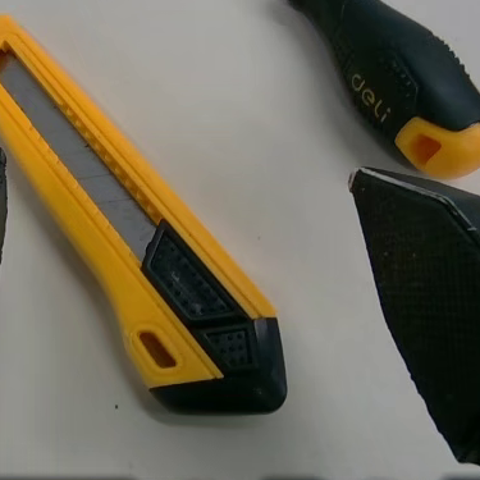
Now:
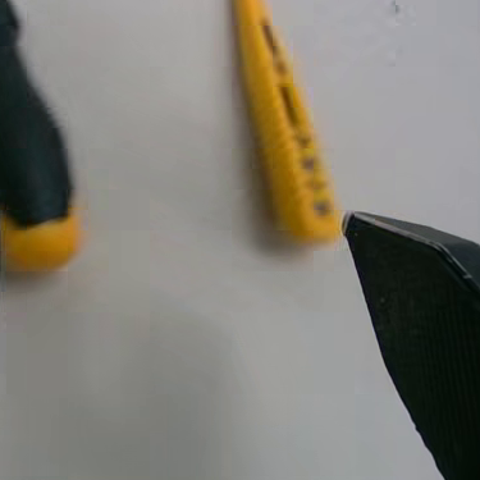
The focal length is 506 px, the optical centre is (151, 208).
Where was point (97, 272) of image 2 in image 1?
hidden
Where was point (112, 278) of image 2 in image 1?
hidden
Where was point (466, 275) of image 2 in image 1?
on the gripper
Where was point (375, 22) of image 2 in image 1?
out of view
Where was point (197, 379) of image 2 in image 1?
out of view
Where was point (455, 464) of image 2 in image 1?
on the gripper
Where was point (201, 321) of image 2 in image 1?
out of view
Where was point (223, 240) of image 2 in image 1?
out of view
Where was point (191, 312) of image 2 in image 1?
out of view
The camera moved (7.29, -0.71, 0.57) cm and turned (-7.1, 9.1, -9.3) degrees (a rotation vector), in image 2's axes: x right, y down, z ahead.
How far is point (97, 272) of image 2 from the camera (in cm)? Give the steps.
In image 1: hidden, so can't triangulate
Estimated depth: about 14.1 cm
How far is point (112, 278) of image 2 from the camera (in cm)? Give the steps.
In image 1: hidden, so can't triangulate
Estimated depth: about 14.1 cm
